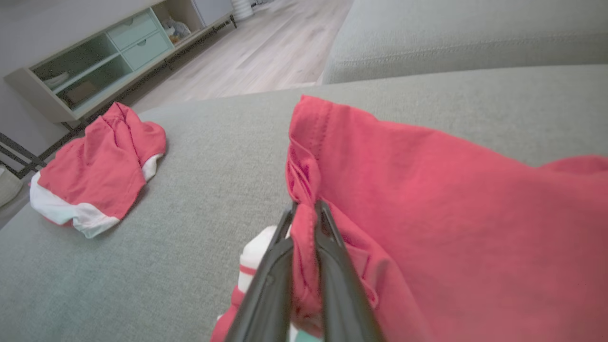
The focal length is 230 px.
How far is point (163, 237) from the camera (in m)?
0.195
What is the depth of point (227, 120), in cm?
31.1
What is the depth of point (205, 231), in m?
0.184
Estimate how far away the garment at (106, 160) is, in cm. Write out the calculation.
True size ≈ 15.0 cm
Endpoints: (57, 224), (139, 119)
Size in the image = √((139 - 57)² + (224 - 119)²) = 133 px
Distance from the camera = focal length · true size / size in the image = 230 · 15.0 / 133 = 25.9 cm
